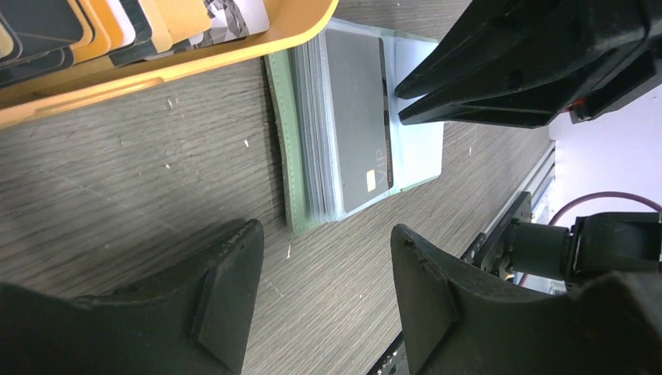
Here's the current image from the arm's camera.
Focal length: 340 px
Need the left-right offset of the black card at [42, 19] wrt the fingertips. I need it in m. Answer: left: 0.059 m
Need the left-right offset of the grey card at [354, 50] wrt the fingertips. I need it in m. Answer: right: 0.014 m
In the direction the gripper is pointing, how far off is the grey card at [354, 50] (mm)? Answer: roughly 78 mm
